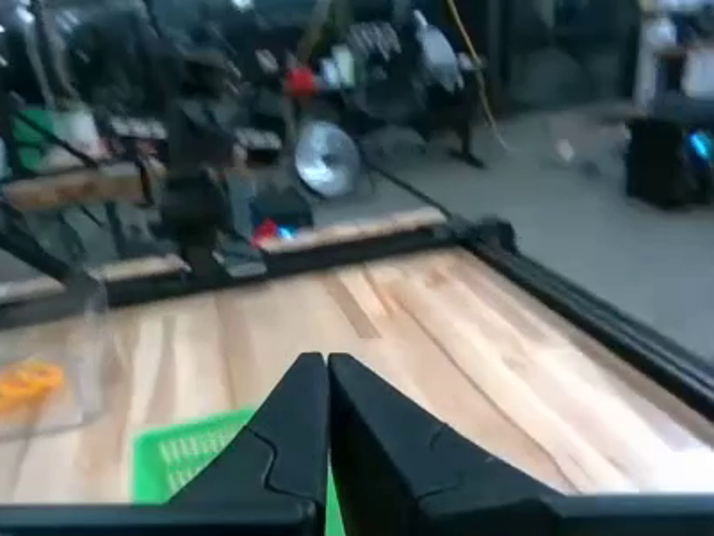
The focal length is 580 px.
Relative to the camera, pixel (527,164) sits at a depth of 14.4 ft.
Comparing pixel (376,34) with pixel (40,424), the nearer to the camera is pixel (40,424).
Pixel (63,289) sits 2.3 ft from the camera.
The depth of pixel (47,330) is 2.2 ft.
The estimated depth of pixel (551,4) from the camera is 15.7 ft.
